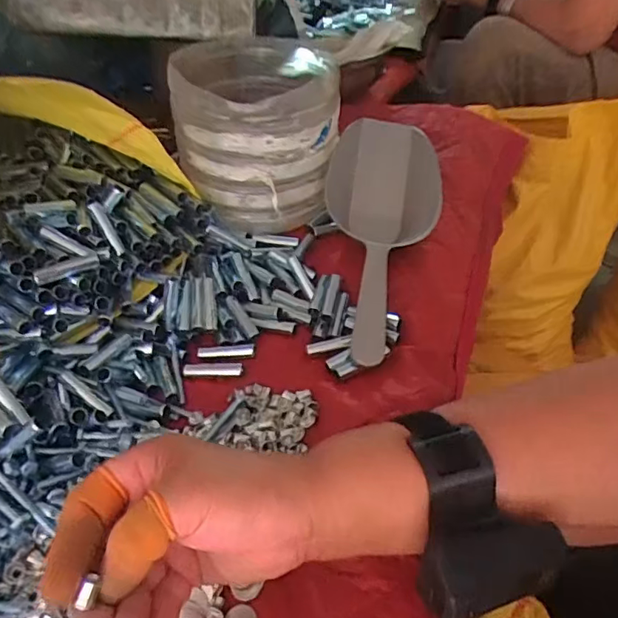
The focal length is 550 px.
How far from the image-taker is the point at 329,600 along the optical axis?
30.7 cm

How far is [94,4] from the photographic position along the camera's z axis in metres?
0.577

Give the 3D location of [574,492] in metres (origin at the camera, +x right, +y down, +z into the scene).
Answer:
(0.138, 0.095, 0.286)

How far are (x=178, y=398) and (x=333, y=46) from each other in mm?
563

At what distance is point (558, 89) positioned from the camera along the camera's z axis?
954mm

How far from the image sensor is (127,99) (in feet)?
2.530

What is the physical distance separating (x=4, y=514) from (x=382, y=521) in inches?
9.18

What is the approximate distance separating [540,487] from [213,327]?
277 millimetres

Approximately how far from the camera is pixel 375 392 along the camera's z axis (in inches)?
15.97

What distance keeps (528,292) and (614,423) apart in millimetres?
559

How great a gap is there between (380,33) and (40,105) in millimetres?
423

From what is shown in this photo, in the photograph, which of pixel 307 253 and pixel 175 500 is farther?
pixel 307 253

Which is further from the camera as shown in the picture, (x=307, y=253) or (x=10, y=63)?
(x=10, y=63)

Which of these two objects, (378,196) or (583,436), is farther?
(378,196)

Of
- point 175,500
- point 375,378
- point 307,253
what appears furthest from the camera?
point 307,253

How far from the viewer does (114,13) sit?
58.7 cm

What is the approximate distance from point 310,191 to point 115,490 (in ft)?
1.110

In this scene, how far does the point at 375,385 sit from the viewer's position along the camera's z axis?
1.349 ft

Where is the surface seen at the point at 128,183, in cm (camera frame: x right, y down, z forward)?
(-15.9, -11.0, 48.6)

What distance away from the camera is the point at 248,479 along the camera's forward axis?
0.841ft

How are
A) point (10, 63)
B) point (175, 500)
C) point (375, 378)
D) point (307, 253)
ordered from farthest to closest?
point (10, 63), point (307, 253), point (375, 378), point (175, 500)

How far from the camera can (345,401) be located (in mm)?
401

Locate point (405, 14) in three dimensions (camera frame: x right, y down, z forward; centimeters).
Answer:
(18.0, -54.8, 102.7)
